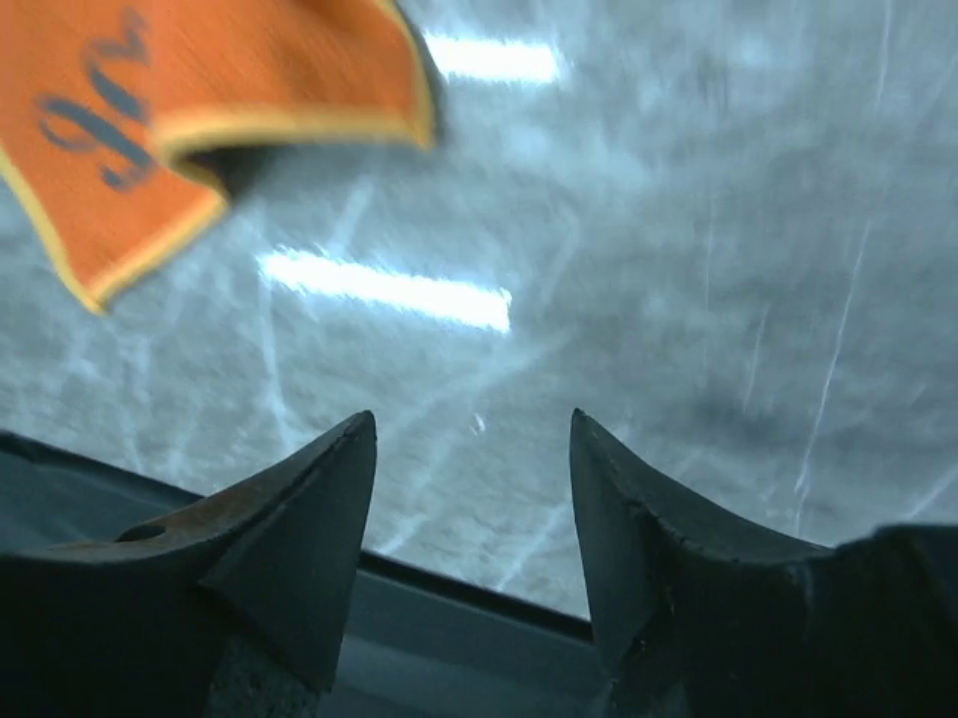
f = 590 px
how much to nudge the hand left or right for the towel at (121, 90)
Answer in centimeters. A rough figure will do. 14 left
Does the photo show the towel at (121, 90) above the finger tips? yes
